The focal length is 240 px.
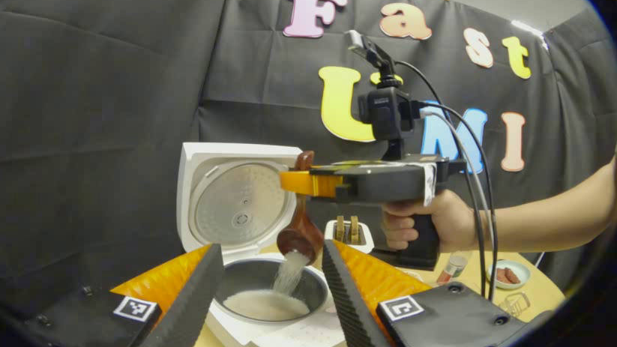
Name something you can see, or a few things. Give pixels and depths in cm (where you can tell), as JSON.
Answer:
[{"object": "white chopstick holder", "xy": [348, 234], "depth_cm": 68.0}, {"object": "small dish", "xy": [510, 275]}, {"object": "white rice cooker", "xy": [270, 318]}, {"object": "lid", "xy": [238, 202], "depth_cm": 42.5}, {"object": "wooden spoon", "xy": [301, 221]}]

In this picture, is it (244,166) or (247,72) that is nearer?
(244,166)

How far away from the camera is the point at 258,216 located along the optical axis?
0.482 m

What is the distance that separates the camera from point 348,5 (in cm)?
93.1

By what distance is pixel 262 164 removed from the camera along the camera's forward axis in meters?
0.418

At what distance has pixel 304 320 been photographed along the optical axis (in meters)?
0.329

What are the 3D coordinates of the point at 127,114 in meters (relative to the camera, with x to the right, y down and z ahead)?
(-0.600, -0.209, 0.608)

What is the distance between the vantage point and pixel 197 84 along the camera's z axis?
0.910 m

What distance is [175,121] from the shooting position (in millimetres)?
835

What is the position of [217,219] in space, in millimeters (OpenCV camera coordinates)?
(-161, 100, 406)

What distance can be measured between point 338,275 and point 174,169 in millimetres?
951

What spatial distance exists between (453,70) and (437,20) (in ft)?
1.089

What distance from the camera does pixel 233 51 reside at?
0.957 meters

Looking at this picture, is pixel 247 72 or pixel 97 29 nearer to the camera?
pixel 97 29

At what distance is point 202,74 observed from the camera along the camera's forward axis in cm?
92.7

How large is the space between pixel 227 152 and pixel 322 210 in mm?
762

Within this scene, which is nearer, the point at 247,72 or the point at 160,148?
the point at 160,148

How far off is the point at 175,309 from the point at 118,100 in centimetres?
80.2
